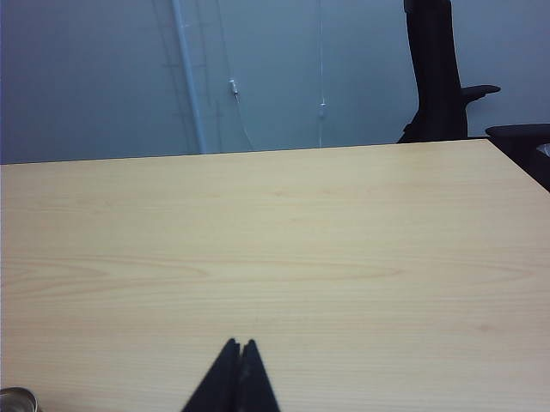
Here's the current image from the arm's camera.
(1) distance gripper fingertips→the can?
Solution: Distance is 8.9 inches.
